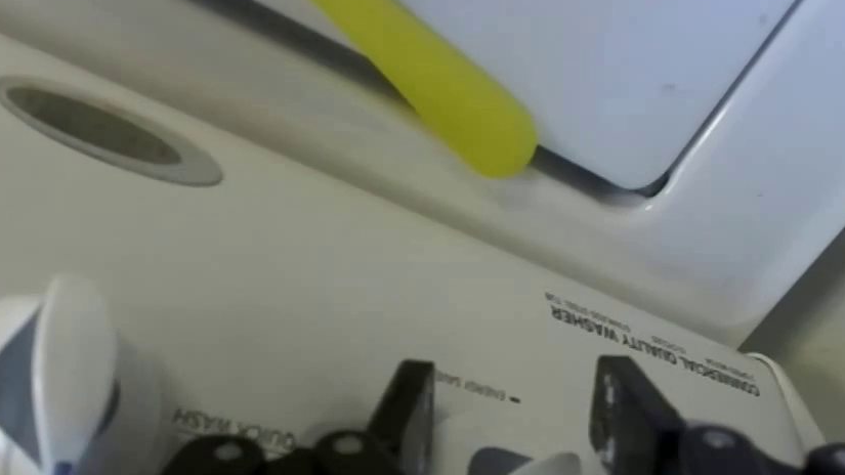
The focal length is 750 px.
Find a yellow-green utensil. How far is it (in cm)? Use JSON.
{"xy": [482, 123], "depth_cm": 22.4}
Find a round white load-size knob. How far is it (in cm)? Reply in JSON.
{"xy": [27, 443], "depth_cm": 11.2}
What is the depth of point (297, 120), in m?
0.21
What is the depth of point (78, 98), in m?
0.16
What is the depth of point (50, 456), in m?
0.11
